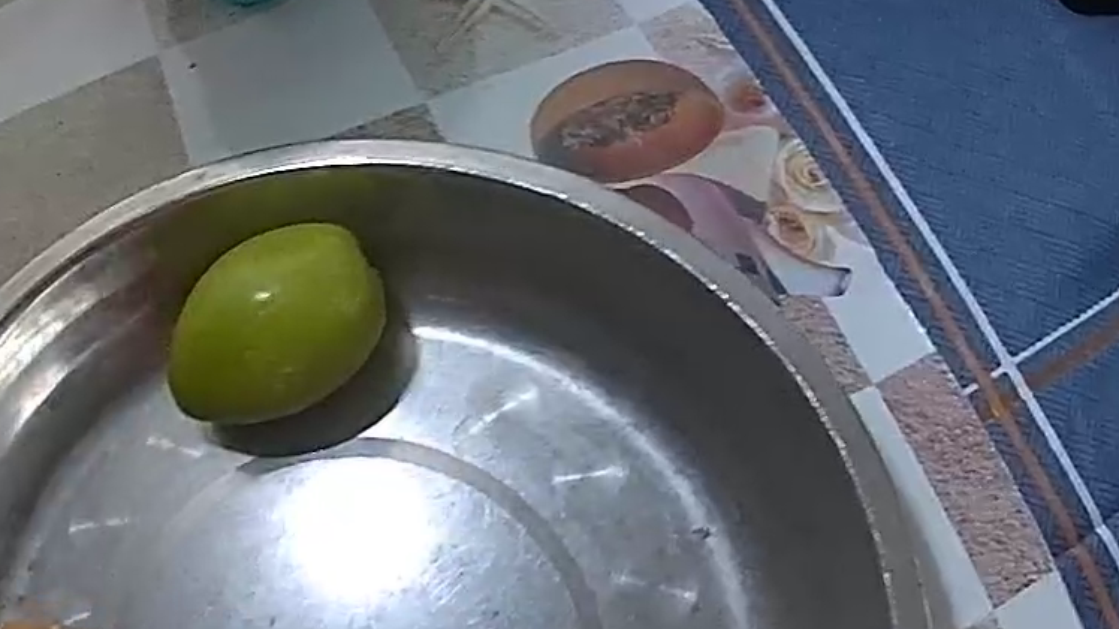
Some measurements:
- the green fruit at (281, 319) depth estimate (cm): 18.8
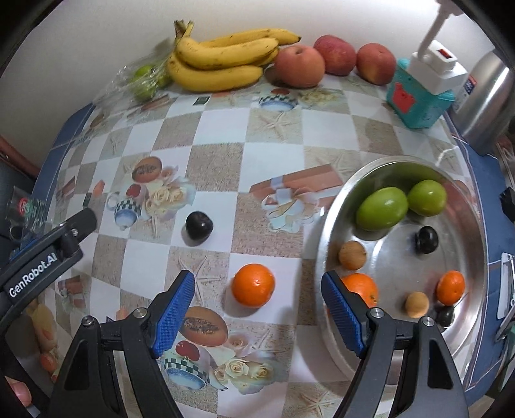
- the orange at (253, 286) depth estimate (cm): 13.8
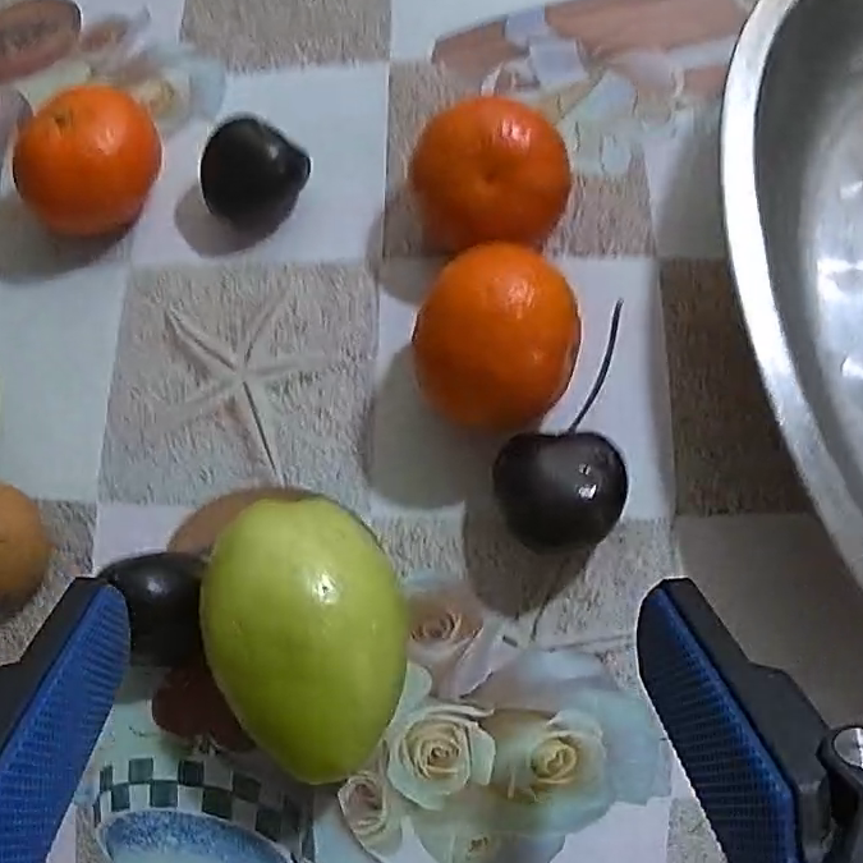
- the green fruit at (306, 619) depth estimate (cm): 12.9
